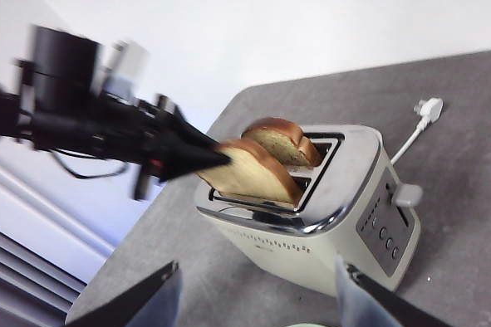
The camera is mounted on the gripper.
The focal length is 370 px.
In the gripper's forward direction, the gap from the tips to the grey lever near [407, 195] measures 25.7 cm.
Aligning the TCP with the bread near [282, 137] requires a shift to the right.
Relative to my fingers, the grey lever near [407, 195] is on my right.
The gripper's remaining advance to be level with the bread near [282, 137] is 32.5 cm.
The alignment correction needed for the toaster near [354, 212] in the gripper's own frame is 9.4 cm right and 7.5 cm down.
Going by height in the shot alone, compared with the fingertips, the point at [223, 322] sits lower.
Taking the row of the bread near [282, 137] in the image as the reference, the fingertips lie below it.
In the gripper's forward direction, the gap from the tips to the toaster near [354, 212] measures 22.7 cm.
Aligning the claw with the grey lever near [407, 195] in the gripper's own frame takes 15.7 cm right and 6.9 cm down.
